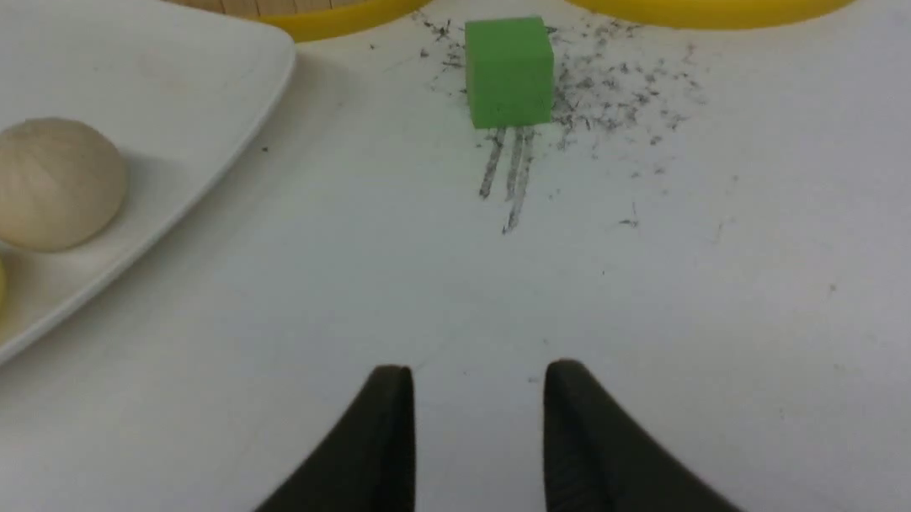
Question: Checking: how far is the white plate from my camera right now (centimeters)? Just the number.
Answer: 39.5

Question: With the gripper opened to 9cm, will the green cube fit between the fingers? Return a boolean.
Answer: True

